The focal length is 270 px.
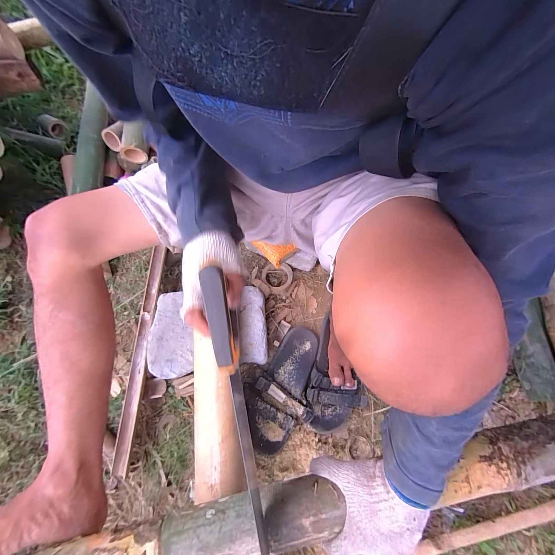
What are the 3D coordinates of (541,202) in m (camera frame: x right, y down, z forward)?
(0.168, -0.048, 0.169)

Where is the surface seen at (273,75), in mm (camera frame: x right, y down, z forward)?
(-3, -127, 167)

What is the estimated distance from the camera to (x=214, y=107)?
24.6 centimetres

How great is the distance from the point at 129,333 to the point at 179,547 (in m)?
0.467

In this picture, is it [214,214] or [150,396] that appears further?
[150,396]

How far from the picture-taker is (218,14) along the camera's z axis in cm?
14.7

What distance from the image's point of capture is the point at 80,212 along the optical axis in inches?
16.34

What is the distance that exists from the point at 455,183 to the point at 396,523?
1.281 feet

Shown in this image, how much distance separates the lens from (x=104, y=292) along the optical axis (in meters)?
0.454

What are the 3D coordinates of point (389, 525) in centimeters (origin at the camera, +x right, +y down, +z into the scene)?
(13.6, 30.2, 32.3)

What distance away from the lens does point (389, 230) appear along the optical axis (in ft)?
0.693

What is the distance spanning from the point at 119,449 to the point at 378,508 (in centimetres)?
52.9

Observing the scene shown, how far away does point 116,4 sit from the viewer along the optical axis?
0.541 feet

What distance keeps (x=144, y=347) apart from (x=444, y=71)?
70.1 centimetres

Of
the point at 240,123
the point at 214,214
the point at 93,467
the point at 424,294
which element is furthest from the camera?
the point at 93,467

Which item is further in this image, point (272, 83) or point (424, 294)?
point (272, 83)

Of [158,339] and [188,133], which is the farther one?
[158,339]

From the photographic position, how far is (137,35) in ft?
0.556

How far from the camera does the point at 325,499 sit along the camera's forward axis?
364 mm

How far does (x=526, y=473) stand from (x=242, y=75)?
1.912 ft

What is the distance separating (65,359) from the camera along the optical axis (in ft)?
1.340

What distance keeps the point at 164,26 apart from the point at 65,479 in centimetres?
56.5

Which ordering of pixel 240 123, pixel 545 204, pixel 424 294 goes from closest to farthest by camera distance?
1. pixel 424 294
2. pixel 545 204
3. pixel 240 123
